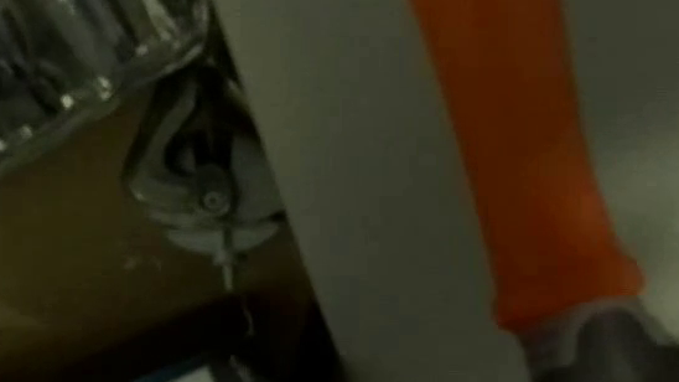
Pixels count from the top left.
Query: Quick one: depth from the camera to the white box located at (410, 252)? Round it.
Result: 12cm
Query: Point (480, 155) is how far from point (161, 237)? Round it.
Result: 8cm
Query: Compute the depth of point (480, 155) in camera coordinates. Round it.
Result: 12cm
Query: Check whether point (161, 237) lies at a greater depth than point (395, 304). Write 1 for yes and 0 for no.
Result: 1
